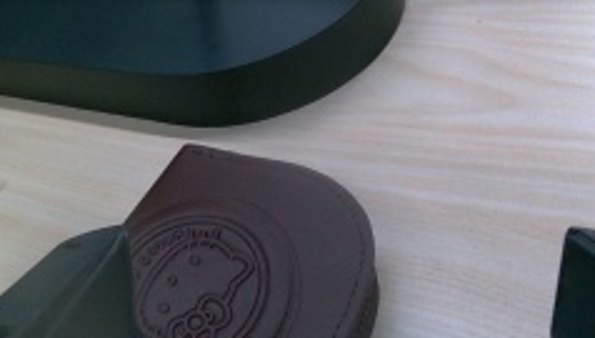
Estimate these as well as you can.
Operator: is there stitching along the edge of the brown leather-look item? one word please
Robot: yes
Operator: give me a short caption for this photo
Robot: embossed brown case on a light wood surface
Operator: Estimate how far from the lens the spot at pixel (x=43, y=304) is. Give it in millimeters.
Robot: 70 millimetres
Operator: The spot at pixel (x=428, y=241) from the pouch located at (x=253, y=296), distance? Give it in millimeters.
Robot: 64 millimetres
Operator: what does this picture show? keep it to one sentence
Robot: a dark brown leather-look case with an embossed cartoon design sits on a pale wood-grain surface, with a dark rounded object behind it and dark gripper fingers at the edges.
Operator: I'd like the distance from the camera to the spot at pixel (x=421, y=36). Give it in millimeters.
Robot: 244 millimetres
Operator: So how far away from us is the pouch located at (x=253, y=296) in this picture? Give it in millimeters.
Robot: 148 millimetres
